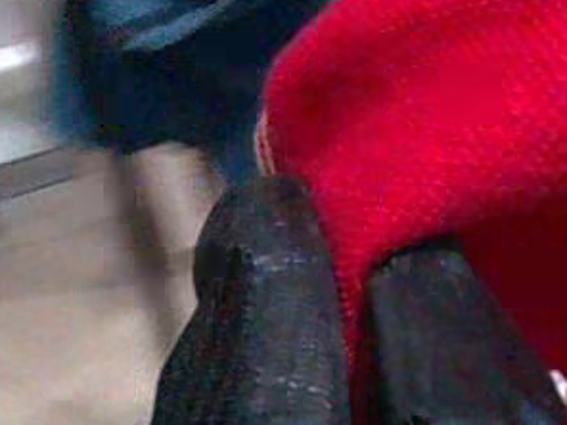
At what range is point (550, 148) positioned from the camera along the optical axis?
6.7cm

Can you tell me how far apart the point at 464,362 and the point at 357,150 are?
0.02 metres

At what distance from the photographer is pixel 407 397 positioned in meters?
0.06

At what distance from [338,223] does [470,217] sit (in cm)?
1.2

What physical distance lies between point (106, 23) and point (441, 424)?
632 millimetres

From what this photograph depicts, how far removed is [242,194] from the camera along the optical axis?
78 mm

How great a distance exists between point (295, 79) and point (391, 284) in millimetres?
29

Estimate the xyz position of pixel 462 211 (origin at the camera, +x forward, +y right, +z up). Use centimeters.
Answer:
(7.0, 1.6, 0.0)

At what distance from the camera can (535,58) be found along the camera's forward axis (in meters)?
0.07

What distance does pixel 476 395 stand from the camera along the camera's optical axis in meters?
0.06

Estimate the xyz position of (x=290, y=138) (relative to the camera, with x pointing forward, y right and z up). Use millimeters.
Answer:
(88, 1, 8)

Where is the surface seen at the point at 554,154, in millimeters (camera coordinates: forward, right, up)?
(67, 23, 5)

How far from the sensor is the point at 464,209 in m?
0.07

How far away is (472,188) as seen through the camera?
0.07 metres

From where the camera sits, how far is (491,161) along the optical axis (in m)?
0.07

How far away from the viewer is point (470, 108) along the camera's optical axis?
0.226ft
